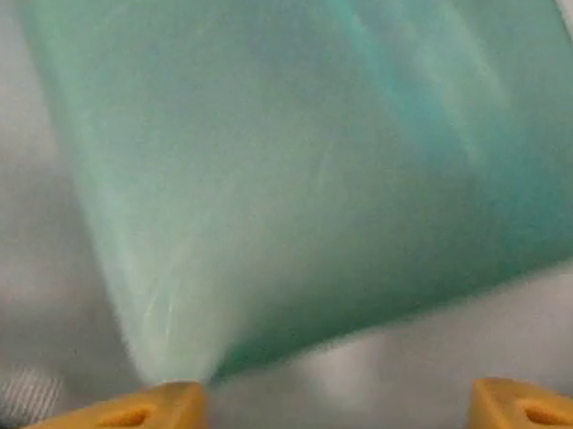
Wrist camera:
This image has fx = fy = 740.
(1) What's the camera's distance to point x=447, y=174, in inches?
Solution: That's 4 in.
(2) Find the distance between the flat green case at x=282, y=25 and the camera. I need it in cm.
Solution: It's roughly 10 cm from the lens.
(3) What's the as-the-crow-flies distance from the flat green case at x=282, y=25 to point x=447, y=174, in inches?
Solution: Just about 1 in.
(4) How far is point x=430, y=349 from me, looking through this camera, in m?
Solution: It's 0.13 m away.
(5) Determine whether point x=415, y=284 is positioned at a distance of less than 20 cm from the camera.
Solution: yes
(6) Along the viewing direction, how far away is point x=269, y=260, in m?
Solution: I'd say 0.10 m.
